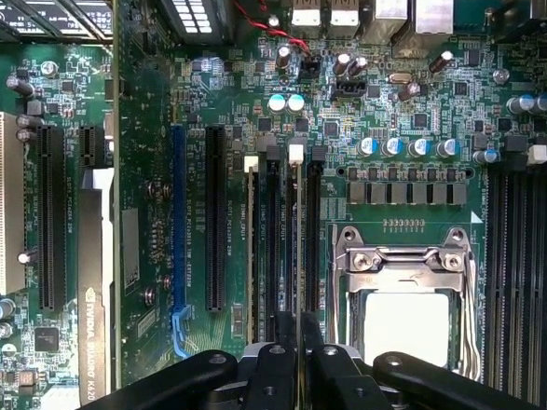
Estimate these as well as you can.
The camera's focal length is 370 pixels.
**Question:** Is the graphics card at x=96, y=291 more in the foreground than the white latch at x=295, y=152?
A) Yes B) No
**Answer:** A

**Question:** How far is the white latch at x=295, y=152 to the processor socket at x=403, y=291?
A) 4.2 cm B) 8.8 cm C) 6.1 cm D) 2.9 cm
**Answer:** B

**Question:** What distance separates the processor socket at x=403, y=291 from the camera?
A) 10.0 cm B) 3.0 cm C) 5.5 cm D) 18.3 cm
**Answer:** D

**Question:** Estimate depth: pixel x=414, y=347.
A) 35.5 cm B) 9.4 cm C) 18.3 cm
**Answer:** C

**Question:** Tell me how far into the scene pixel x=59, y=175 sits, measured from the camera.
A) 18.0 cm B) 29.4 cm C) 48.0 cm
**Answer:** A

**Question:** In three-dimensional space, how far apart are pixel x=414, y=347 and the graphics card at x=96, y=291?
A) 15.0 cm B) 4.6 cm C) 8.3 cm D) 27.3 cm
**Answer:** A

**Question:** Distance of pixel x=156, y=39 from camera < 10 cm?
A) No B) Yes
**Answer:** A

